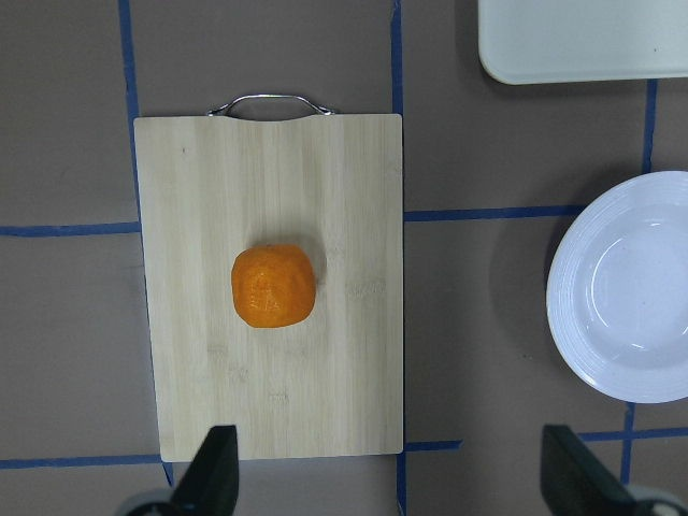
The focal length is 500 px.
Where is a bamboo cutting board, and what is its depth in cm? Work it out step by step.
Location: (312, 387)
Opposite edges: (268, 122), (277, 457)
Apparent size = √((277 - 268)² + (457 - 122)²) = 335 px
Physical size ≈ 32.4 cm
Depth = focal length × physical size / apparent size = 500 × 32.4 / 335 = 48.4 cm
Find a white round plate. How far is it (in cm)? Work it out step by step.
Location: (617, 284)
Opposite edges: (617, 186), (617, 398)
Apparent size = 398 - 186 = 212 px
Physical size ≈ 20.3 cm
Depth = focal length × physical size / apparent size = 500 × 20.3 / 212 = 47.9 cm
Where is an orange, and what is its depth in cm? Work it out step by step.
Location: (273, 278)
Opposite edges: (232, 288), (315, 283)
Apparent size = √((315 - 232)² + (288 - 283)²) = 83 px
Physical size ≈ 6.8 cm
Depth = focal length × physical size / apparent size = 500 × 6.8 / 83 = 41.0 cm
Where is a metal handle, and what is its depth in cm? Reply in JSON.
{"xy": [223, 112], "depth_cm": 45.4}
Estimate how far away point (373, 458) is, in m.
0.514
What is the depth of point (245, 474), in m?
0.513
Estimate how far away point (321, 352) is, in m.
0.480
